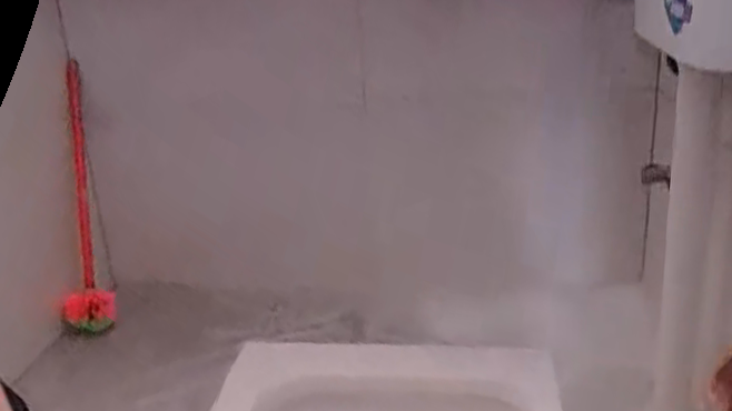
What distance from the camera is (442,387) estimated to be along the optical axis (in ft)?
4.043

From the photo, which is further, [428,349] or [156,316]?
[156,316]

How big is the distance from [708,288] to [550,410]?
0.376m

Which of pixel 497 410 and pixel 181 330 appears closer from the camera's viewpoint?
pixel 497 410

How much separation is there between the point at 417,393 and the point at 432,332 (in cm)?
11.6

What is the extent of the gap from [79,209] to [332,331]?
0.521 meters

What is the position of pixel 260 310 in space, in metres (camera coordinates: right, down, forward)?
(-0.209, 0.209, 1.454)

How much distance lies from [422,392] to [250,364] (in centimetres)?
31.6

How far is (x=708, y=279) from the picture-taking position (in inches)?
51.10

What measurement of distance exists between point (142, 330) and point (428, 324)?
0.545m

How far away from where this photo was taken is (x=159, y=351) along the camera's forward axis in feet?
4.371

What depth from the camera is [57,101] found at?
4.256 feet

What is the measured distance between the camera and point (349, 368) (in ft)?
4.218

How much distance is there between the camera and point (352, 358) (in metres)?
1.292

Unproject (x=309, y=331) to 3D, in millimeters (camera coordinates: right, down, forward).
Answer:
(-107, 240, 1390)

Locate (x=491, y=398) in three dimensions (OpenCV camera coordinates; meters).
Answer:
(0.210, 0.324, 1.230)

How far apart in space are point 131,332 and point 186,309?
0.366 feet

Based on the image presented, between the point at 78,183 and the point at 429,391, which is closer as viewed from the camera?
the point at 429,391

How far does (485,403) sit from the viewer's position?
1233 millimetres

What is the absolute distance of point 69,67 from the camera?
131.1 cm

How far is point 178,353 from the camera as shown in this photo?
1323 millimetres
